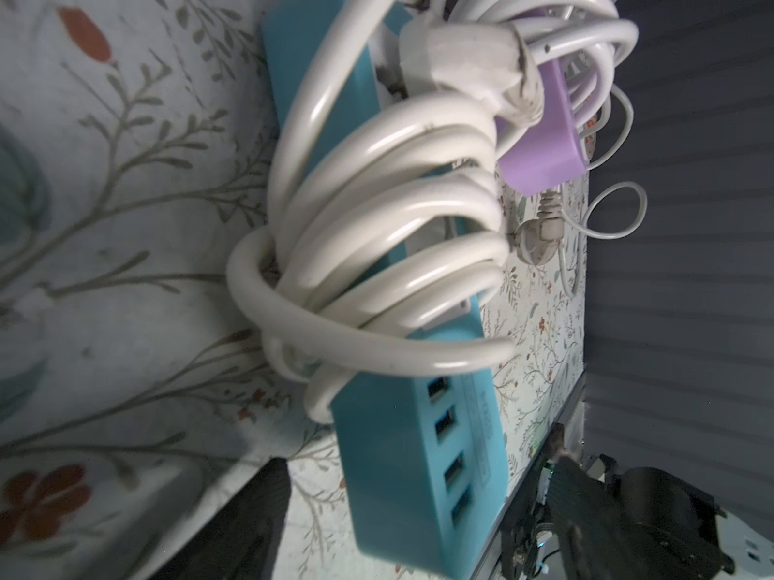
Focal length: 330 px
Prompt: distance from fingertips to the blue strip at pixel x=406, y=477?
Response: Approx. 16 mm

